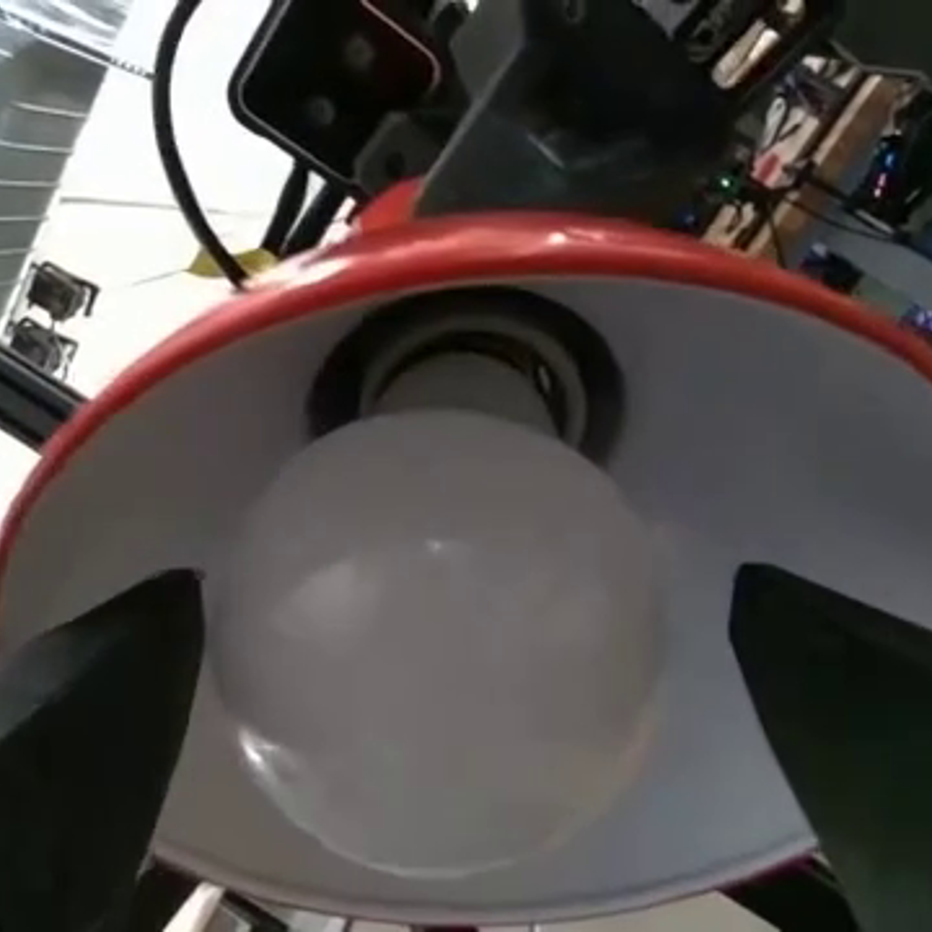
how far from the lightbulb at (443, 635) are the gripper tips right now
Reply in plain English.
The gap from the gripper tips to the lightbulb at (443, 635) is around 1.8 centimeters.
